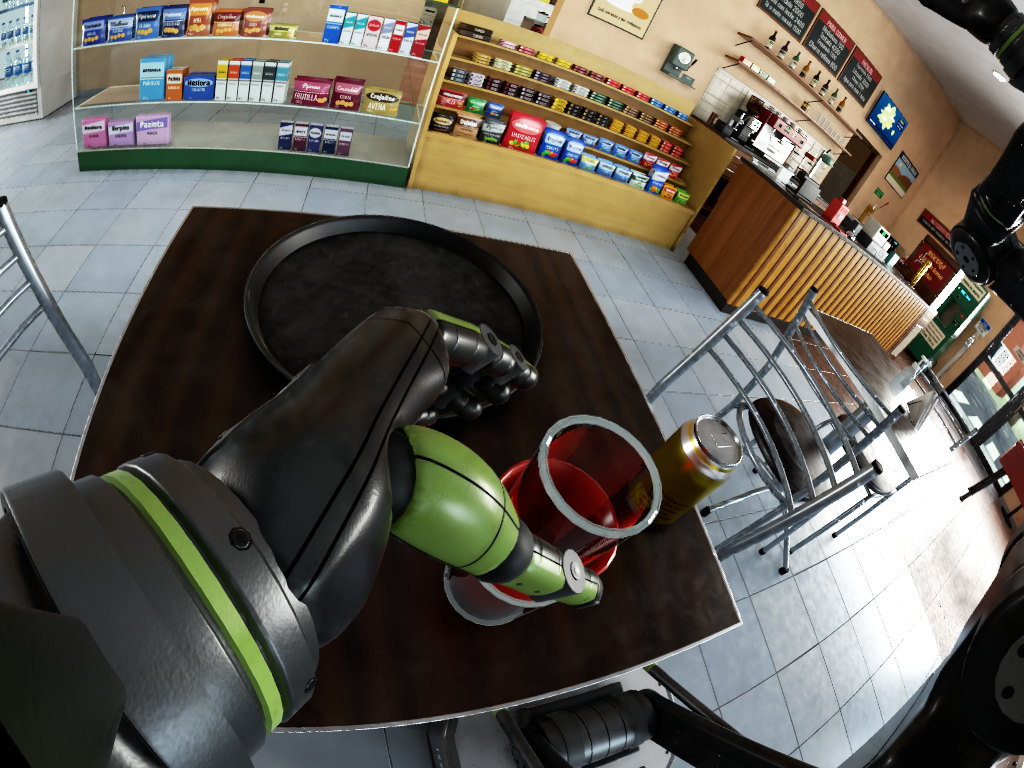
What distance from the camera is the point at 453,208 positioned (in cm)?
231.5

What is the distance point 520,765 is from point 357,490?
79.7 cm

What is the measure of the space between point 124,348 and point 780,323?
11.826ft

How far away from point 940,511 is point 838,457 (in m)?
1.723

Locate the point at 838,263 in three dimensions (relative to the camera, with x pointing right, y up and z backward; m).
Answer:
(2.348, 0.867, -2.530)

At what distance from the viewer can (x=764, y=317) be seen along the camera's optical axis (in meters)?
0.720

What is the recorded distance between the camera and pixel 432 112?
1.985 m

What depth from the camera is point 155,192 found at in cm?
158.8

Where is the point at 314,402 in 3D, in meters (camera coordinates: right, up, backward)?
(-0.042, -0.004, -0.088)

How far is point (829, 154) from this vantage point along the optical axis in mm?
4309

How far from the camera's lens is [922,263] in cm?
318.9

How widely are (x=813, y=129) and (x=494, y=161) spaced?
182.06 inches

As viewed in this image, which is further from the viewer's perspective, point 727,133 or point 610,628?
point 727,133

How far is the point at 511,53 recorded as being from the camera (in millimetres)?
2213

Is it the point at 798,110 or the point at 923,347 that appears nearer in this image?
the point at 798,110

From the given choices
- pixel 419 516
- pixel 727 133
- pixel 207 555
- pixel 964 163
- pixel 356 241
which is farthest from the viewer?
pixel 964 163

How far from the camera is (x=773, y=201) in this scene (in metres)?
2.255

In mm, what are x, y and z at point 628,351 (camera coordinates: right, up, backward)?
(531, 148, -1984)

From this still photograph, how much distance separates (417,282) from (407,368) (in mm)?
454

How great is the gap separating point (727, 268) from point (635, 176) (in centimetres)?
85.0

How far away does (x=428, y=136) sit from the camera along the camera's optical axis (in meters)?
2.095

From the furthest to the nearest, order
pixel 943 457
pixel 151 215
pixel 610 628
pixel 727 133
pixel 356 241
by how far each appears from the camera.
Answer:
pixel 727 133
pixel 151 215
pixel 943 457
pixel 356 241
pixel 610 628

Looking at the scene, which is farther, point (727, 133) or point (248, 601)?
point (727, 133)
